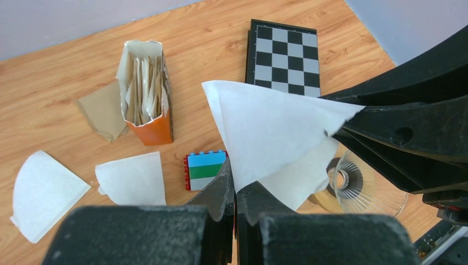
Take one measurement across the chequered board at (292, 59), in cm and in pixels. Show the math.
Real span ≈ 15.7 cm
Edges: (248, 52), (318, 64)
Span in pixels = √((318 - 248)² + (64 - 52)²) = 71 px
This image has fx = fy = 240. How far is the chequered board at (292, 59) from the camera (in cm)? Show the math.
Distance from the camera = focal length × real span / span in pixels = 240 × 15.7 / 71 = 53.1 cm
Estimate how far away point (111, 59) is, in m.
0.505
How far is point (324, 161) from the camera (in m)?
0.146
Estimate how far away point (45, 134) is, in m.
0.438
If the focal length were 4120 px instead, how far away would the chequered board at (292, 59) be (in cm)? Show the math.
Distance from the camera = focal length × real span / span in pixels = 4120 × 15.7 / 71 = 911.0 cm
